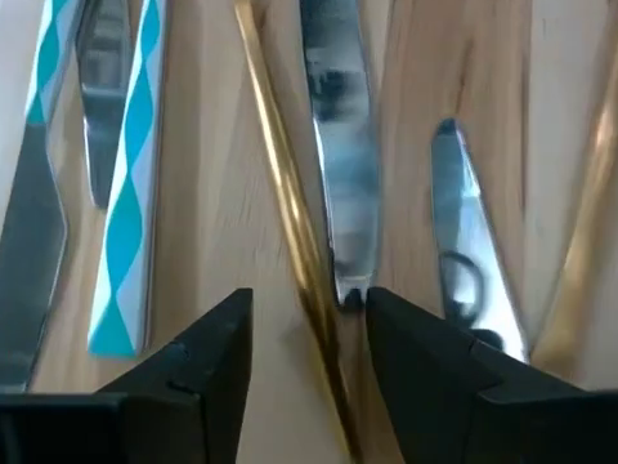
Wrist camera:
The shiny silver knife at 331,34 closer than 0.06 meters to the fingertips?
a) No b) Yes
a

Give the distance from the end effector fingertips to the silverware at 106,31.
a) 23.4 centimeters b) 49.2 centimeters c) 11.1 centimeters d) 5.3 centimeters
c

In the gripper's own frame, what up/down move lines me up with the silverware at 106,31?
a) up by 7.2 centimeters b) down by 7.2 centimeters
a

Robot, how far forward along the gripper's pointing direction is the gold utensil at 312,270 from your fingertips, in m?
0.011 meters.

